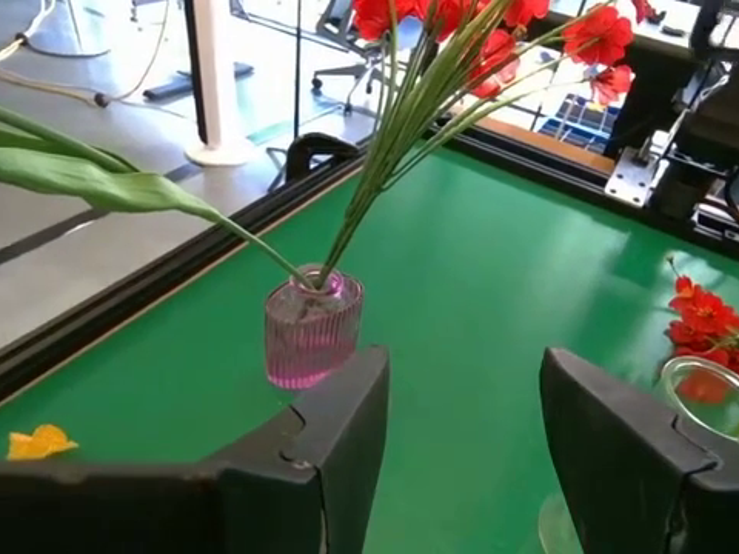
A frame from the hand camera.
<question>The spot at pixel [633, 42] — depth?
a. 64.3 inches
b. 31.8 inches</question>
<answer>b</answer>
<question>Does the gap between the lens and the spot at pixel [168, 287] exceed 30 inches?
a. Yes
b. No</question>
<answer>b</answer>
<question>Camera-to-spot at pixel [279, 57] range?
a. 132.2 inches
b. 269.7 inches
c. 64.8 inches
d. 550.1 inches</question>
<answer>a</answer>
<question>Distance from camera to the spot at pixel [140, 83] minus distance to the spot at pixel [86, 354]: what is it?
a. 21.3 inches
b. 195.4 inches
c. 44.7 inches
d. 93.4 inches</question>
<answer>d</answer>
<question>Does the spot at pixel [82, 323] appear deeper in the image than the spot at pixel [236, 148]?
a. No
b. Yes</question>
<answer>a</answer>
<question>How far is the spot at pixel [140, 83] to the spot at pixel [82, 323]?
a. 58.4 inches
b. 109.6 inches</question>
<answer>b</answer>
